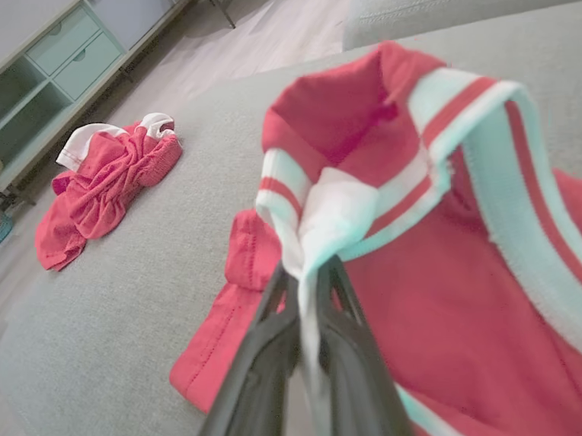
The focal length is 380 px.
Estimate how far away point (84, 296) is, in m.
0.372
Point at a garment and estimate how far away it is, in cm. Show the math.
Pixel: (119, 160)
Edge pixels: (62, 149), (125, 209)
Size in the image = sqrt((125 - 62)^2 + (209 - 149)^2) = 87 px
Actual size ≈ 9.8 cm
Distance from the camera = focal length * actual size / size in the image = 380 * 9.8 / 87 = 42.8 cm
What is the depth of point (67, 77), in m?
1.886
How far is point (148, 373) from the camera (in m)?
0.267
